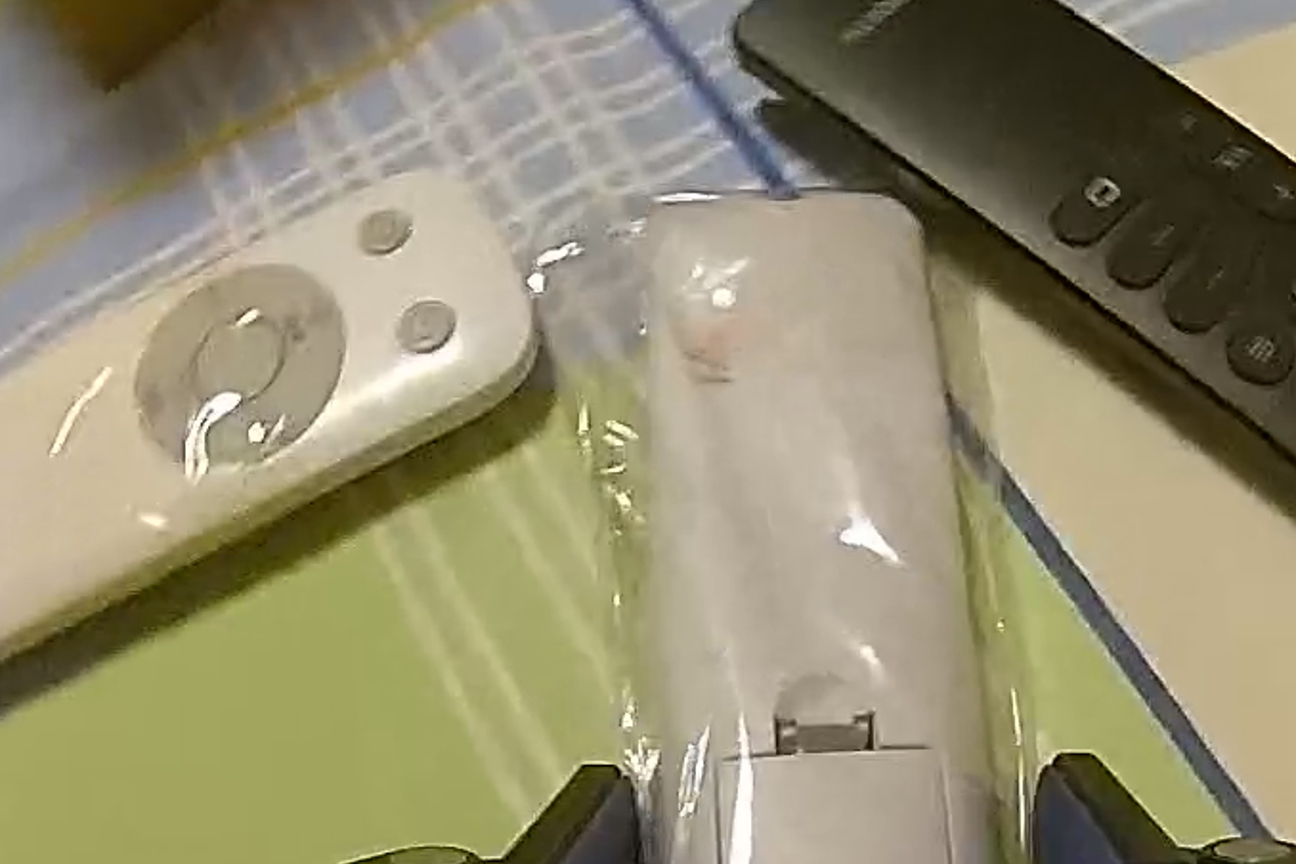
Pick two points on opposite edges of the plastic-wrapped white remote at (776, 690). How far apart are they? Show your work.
True size ≈ 3.2 cm
Edges: (655, 695), (983, 683)
Size in the image = √((983 - 655)² + (695 - 683)²) = 328 px
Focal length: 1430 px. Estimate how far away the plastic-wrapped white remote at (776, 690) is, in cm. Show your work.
Depth = focal length × true size / size in the image = 1430 × 3.2 / 328 = 14.0 cm
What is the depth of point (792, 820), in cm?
13.0
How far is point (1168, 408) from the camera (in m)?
0.18
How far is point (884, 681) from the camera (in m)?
0.14
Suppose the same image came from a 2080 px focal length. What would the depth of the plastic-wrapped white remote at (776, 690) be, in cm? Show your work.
Depth = focal length × true size / size in the image = 2080 × 3.2 / 328 = 20.3 cm
